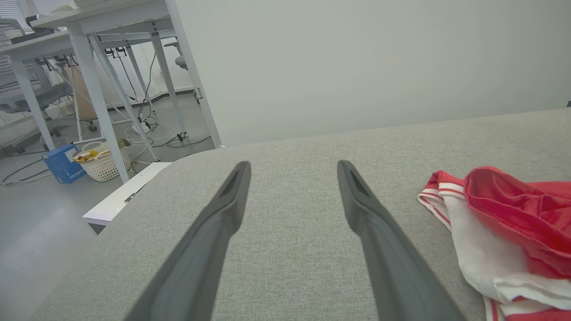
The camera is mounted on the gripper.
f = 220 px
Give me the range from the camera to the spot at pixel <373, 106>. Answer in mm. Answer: 676mm or so.
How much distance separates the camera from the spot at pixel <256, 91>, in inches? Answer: Roughly 27.1in from the viewpoint.
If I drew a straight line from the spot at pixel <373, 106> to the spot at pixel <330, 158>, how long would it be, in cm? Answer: It comes to 38.8cm.
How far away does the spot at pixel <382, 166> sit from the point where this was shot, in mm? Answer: Approximately 335mm.
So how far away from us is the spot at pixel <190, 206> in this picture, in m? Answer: I'd estimate 0.336m.
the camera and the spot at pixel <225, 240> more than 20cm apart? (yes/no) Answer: no
